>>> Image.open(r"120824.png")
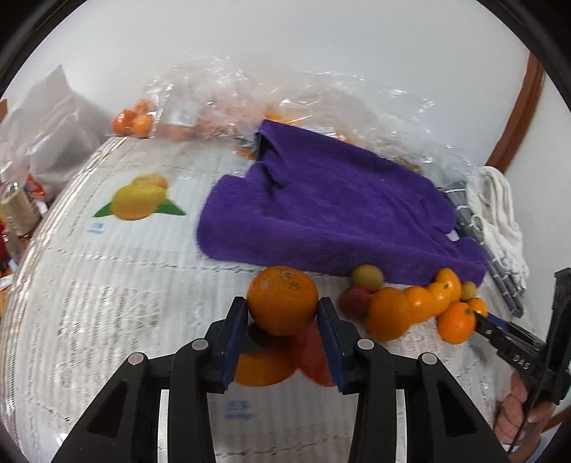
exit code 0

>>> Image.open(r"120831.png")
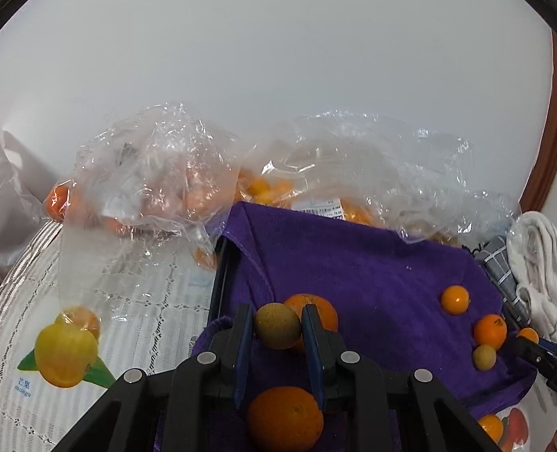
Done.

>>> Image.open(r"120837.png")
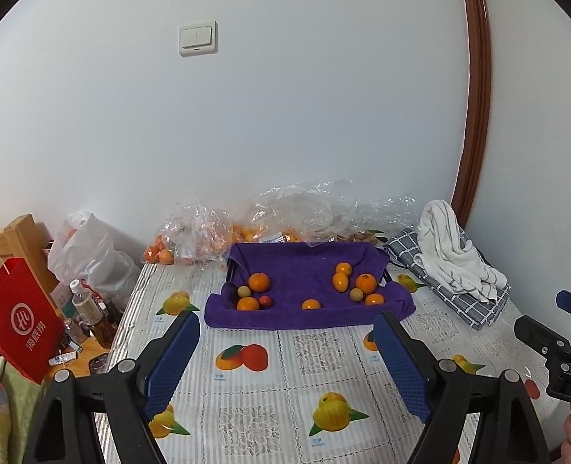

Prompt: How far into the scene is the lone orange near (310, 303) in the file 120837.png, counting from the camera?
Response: 427 mm

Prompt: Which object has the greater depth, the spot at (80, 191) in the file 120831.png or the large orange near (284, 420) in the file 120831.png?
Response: The spot at (80, 191) in the file 120831.png

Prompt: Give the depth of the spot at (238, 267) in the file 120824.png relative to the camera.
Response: 152 mm

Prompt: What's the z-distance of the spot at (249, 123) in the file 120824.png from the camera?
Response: 244 mm

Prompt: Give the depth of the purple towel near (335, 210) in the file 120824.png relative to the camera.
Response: 221 mm

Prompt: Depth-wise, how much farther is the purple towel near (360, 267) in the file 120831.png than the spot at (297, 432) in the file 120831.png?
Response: 160 mm

